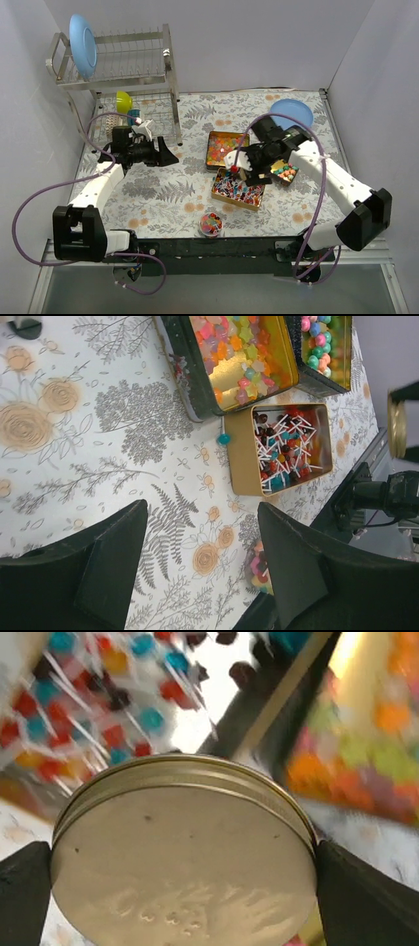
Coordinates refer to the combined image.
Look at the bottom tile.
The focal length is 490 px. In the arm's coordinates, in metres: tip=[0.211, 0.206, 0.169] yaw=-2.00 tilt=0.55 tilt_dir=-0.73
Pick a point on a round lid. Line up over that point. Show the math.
Round lid: at (184, 860)
Going straight down, the gripper lands at: (185, 853)
Offset right in the image ≈ -0.002 m
Offset up in the image ≈ 0.004 m
Image right, in the arm's axes = (cos(yaw), sin(yaw)) = (cos(-2.00), sin(-2.00)) = (-0.416, -0.909)
Image up, in the arm's axes = (-sin(yaw), cos(yaw)) = (0.909, -0.416)
Move = offset right * image right + offset up * image up = -0.002 * (-0.416, -0.909) + 0.004 * (0.909, -0.416) = (0.004, 0.000) m
New position = tip + move = (0.211, 0.206) + (0.004, 0.000) = (0.215, 0.206) m
Distance to move = sqrt(0.004^2 + 0.000^2) = 0.004 m
Lined up already (within 0.02 m)? 0.004 < 0.02, so yes
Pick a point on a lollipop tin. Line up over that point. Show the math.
Lollipop tin: at (202, 718)
Going straight down, the gripper lands at: (185, 853)
Offset right in the image ≈ 0.035 m
Offset up in the image ≈ 0.010 m
Image right, in the arm's axes = (cos(yaw), sin(yaw)) = (cos(-2.00), sin(-2.00)) = (-0.416, -0.909)
Image up, in the arm's axes = (-sin(yaw), cos(yaw)) = (0.909, -0.416)
Move = offset right * image right + offset up * image up = 0.035 * (-0.416, -0.909) + 0.010 * (0.909, -0.416) = (-0.005, -0.036) m
New position = tip + move = (0.211, 0.206) + (-0.005, -0.036) = (0.206, 0.170) m
Distance to move = sqrt((-0.005)^2 + (-0.036)^2) = 0.036 m
Lined up already (within 0.02 m)? 0.036 >= 0.02, so no
